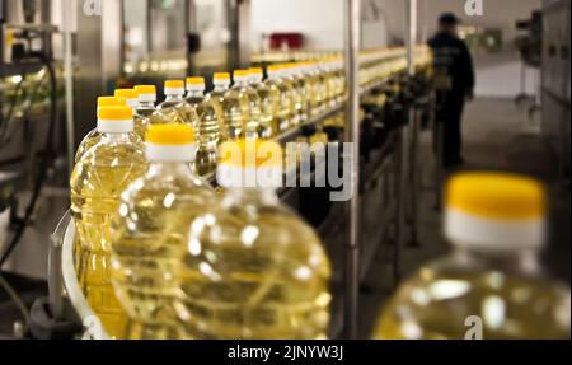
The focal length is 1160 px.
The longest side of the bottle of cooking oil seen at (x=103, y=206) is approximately 0.26 m.
